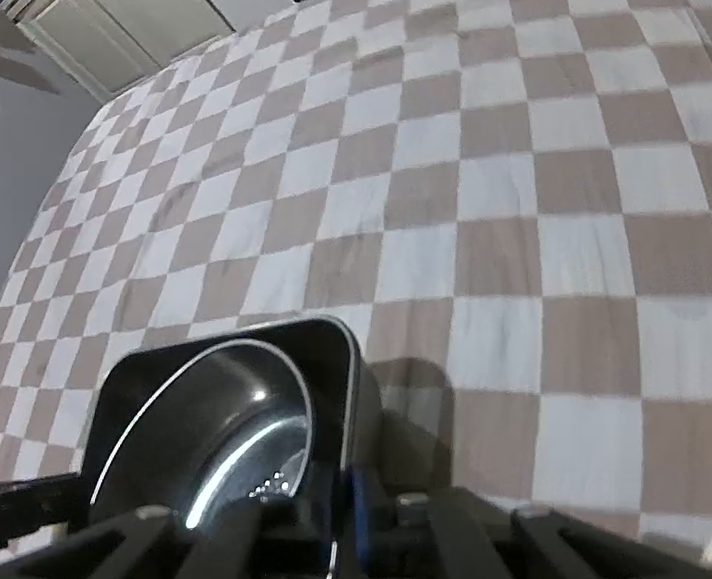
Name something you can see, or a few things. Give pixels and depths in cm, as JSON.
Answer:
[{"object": "square steel container", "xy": [337, 363], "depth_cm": 17.6}]

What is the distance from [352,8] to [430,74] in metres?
0.152

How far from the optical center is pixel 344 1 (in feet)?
1.451

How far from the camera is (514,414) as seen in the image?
0.195 m

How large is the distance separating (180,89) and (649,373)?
0.492 m

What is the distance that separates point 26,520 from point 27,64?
44.17 inches

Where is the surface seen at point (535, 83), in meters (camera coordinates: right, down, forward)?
(0.099, -0.116, 0.283)

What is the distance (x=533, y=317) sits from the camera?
212 millimetres

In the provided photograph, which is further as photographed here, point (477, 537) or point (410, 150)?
point (410, 150)

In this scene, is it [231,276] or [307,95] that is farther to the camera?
[307,95]

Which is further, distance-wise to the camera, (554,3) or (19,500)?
(554,3)

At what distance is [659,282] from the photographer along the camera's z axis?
0.633 ft

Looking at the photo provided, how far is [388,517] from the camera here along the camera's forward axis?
92 mm

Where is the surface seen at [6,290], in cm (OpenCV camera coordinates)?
(-36.2, -0.7, 49.3)

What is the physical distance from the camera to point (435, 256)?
25.2 cm

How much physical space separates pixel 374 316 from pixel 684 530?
15.8 centimetres

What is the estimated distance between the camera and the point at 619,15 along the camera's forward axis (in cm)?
28.1

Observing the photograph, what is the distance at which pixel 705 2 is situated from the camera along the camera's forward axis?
0.255 meters
